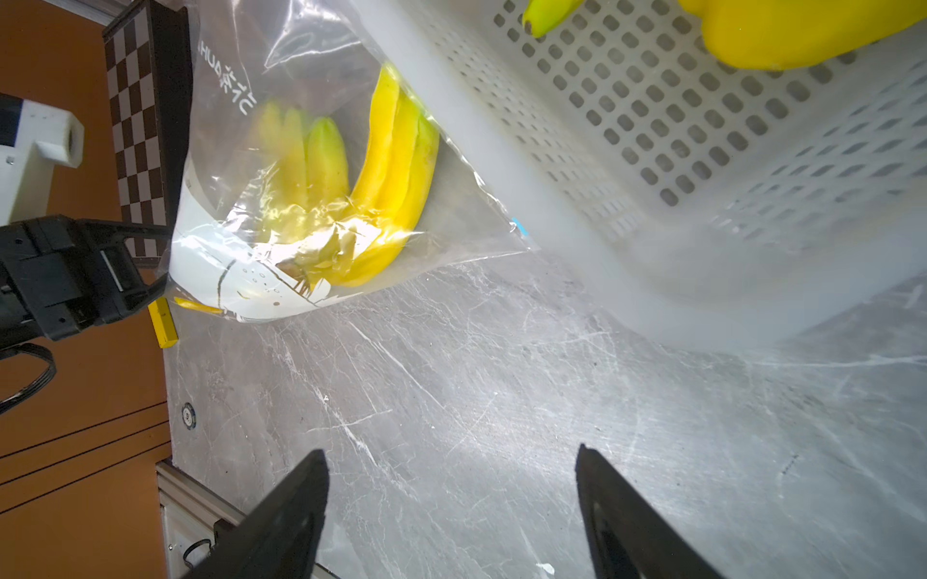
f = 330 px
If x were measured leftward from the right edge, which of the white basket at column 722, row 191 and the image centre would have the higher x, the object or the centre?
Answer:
the centre
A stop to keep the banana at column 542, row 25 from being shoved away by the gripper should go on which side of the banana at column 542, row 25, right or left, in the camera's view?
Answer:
right
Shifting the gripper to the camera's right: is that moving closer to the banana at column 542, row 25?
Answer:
yes
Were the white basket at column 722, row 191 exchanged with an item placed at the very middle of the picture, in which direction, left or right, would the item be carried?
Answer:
right
